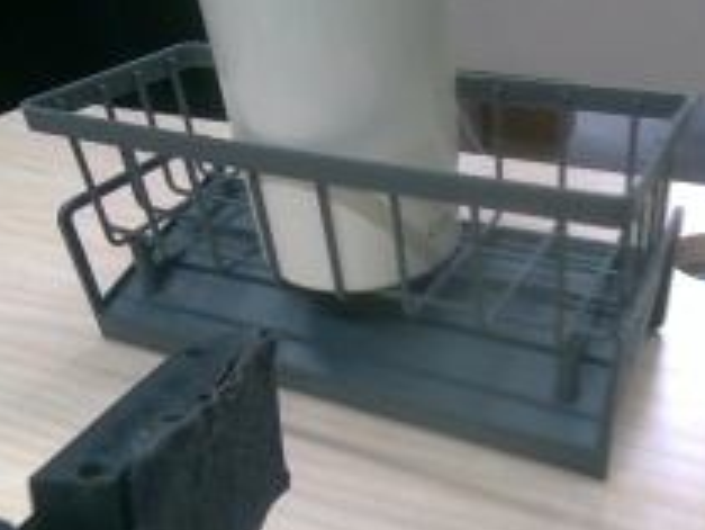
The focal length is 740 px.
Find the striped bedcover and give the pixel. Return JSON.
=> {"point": null}
Locate the basket and estimate the distance from the camera (cm). Return JSON.
=> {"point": [575, 400], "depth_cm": 24.6}
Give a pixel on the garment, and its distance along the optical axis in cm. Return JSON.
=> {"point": null, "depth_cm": null}
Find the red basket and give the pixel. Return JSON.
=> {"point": null}
